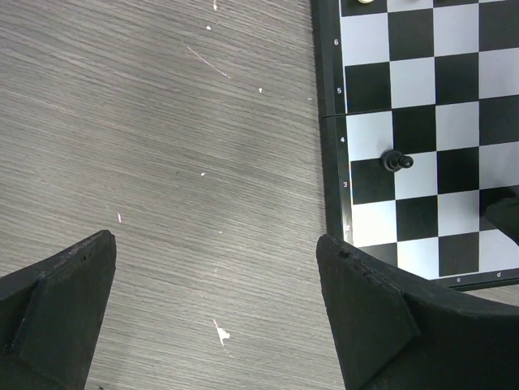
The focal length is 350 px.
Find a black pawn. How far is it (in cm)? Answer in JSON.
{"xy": [396, 162], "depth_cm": 24.1}
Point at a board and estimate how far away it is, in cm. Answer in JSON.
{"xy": [442, 69], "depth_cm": 23.9}
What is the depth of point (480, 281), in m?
0.264
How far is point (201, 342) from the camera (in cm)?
27.7
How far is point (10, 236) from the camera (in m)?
0.256
